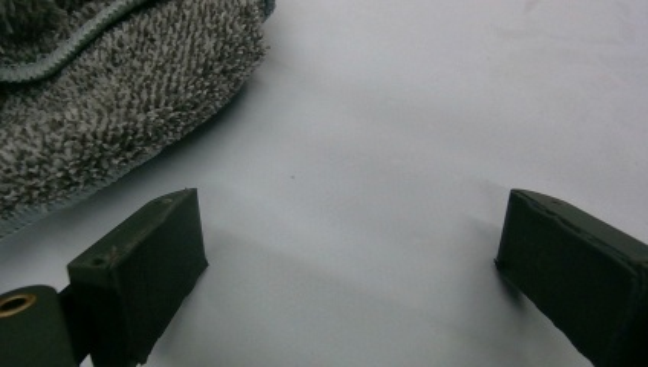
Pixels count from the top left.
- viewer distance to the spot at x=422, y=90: 131 mm
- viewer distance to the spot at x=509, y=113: 125 mm
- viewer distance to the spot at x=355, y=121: 125 mm
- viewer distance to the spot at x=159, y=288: 69 mm
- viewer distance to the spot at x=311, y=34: 147 mm
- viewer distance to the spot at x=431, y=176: 114 mm
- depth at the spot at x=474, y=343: 91 mm
